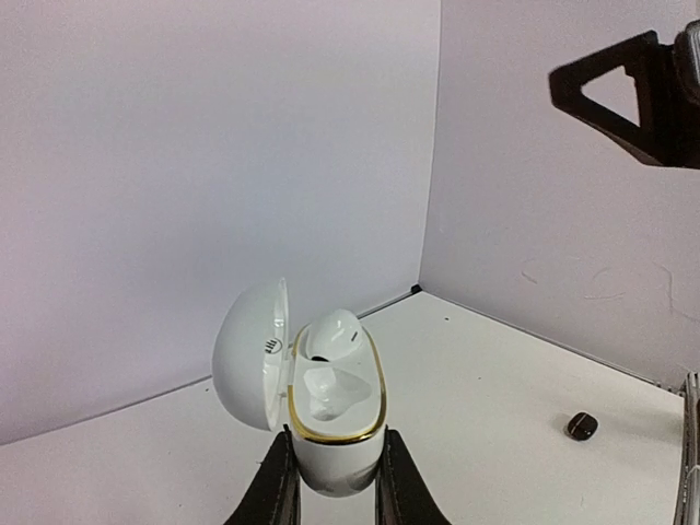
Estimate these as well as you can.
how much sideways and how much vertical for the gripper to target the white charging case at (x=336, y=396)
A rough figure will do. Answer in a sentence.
The move is 0 mm left and 23 mm up.
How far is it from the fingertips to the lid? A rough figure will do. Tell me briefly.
Estimated at 39 mm.
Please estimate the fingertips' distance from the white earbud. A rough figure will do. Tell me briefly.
Looks like 33 mm.
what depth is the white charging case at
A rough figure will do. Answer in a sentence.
I'd say 82 mm.
